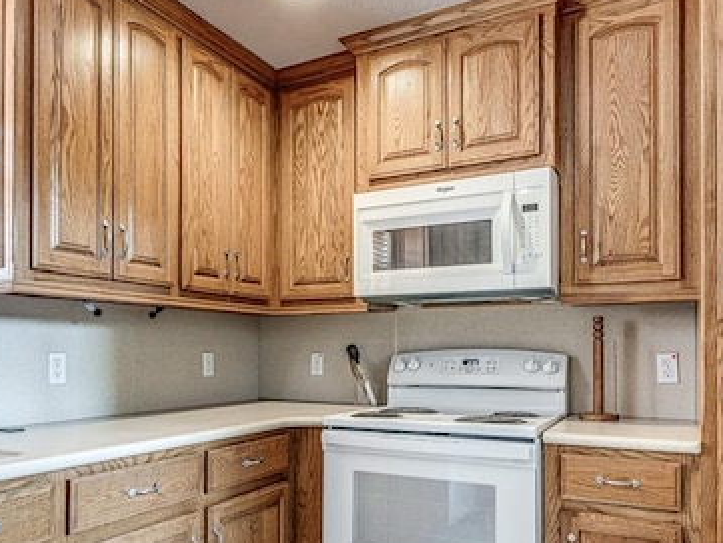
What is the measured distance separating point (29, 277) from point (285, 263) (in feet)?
4.23

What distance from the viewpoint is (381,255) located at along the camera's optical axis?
8.42 feet

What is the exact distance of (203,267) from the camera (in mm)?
2518

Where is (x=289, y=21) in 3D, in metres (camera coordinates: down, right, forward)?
(-0.94, -0.28, 2.60)

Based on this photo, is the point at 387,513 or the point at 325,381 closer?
the point at 387,513

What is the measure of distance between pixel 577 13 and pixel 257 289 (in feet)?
5.24

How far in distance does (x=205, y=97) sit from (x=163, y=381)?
1.15 metres

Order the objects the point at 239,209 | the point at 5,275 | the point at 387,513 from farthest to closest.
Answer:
the point at 239,209 → the point at 387,513 → the point at 5,275

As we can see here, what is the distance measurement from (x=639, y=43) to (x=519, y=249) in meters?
0.78

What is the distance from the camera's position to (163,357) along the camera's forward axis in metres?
2.65

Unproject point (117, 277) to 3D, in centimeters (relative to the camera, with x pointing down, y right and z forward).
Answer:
(2, -81, 211)

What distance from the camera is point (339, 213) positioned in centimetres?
284

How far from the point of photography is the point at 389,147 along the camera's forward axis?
8.69 feet

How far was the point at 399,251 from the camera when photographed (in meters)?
2.54

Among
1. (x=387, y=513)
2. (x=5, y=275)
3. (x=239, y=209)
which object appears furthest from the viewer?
(x=239, y=209)

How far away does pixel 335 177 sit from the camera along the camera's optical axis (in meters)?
2.88

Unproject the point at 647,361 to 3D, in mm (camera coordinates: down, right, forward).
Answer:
(339, 1047, 2441)

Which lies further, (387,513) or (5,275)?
(387,513)

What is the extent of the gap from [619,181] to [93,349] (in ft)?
6.40

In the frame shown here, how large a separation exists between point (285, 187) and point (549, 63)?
121 cm

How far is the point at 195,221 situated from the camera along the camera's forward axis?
249 cm

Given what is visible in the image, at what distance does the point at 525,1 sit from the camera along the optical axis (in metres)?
2.43

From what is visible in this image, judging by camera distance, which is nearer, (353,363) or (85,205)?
(85,205)
